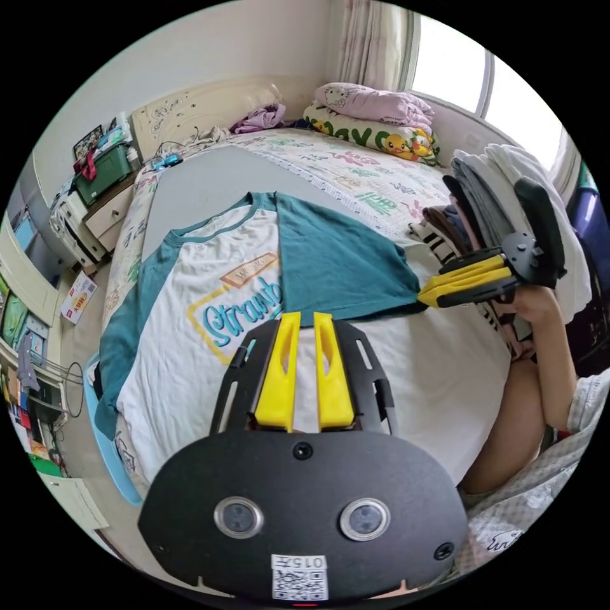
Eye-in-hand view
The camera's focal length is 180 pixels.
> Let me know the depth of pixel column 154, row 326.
about 7.9 inches
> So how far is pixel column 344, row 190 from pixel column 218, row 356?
about 18.0 inches
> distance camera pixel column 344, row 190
about 15.4 inches
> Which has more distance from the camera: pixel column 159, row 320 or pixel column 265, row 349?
pixel column 159, row 320
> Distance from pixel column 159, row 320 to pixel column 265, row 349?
about 8.9 inches
